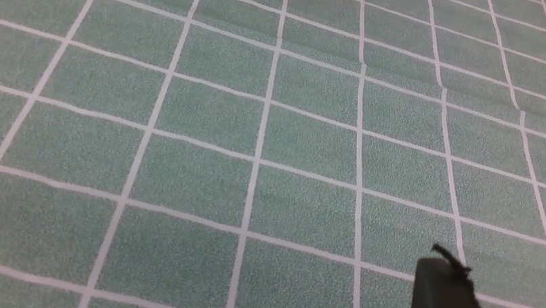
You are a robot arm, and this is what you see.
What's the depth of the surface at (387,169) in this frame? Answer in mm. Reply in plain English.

The camera sees the surface at (387,169) at a depth of 294 mm.

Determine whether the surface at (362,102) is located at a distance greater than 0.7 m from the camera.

No

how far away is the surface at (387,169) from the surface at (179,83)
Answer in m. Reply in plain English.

The estimated distance from the surface at (387,169) to the surface at (179,83) is 0.108 m.

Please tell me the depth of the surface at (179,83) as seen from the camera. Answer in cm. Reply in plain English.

In camera coordinates, the surface at (179,83) has a depth of 29.0 cm.

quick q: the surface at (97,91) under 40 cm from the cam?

Yes

